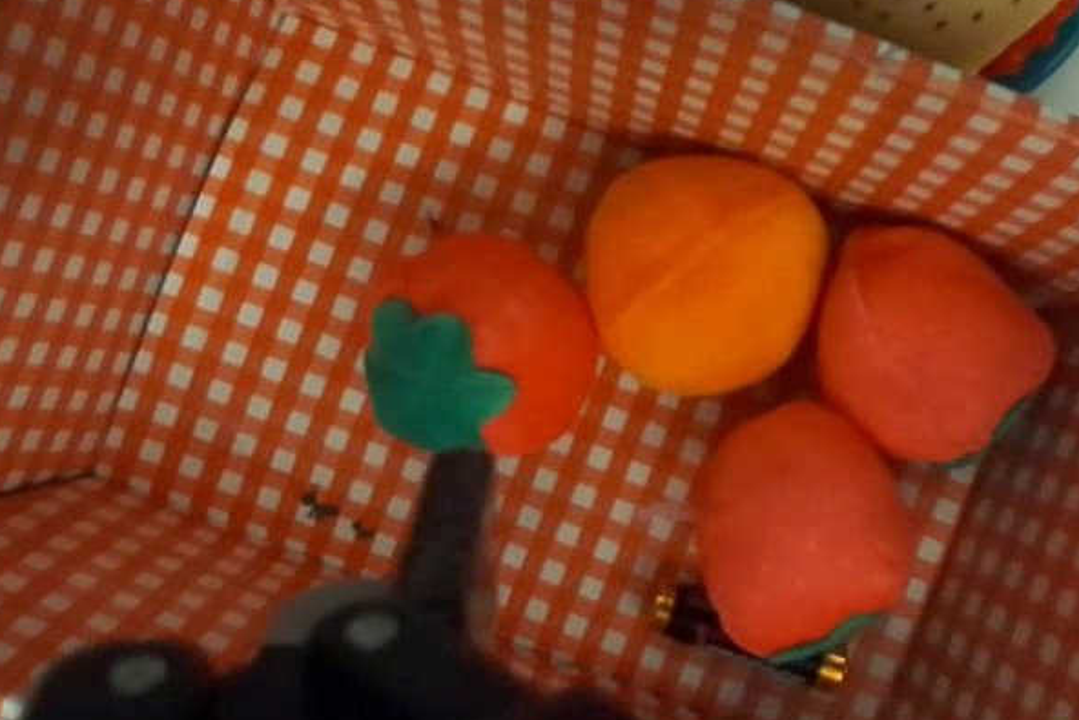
Is it true or false that the red tomato at pixel [533, 332] lies on the side of the orange fruit at pixel [704, 272] opposite the right?
true

Reading the scene right to left like a line of text, which comes first, the orange fruit at pixel [704, 272] or the red tomato at pixel [533, 332]?
the orange fruit

